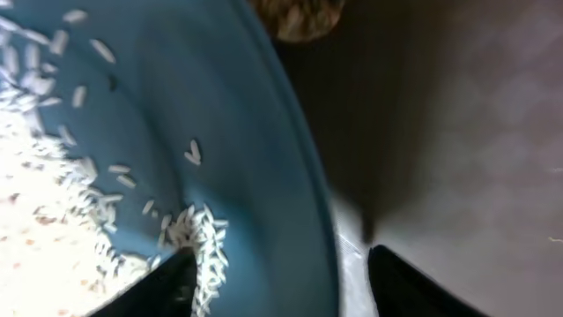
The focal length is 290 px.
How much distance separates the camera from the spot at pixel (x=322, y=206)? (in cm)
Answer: Roughly 9.3 centimetres.
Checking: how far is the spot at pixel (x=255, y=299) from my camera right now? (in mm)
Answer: Maybe 101 millimetres.
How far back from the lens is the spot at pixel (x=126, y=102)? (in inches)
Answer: The spot at pixel (x=126, y=102) sits about 3.2 inches away.
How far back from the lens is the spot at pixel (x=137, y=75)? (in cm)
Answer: I'd say 7.8 centimetres.
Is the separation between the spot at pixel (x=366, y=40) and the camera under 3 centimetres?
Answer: No.
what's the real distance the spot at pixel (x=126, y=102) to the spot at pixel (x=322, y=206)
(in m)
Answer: I'd say 0.066 metres.
